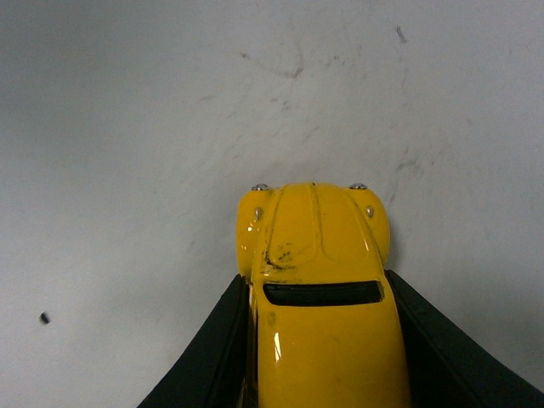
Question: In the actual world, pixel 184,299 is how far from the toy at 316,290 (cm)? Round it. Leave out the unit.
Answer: 5

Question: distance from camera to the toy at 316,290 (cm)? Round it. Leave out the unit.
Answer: 8

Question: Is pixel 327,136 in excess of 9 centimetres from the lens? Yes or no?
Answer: Yes.

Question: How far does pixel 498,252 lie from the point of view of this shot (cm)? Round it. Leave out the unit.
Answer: 13

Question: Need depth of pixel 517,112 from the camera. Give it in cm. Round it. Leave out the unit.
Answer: 15

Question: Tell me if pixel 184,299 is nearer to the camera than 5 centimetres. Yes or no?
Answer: No.

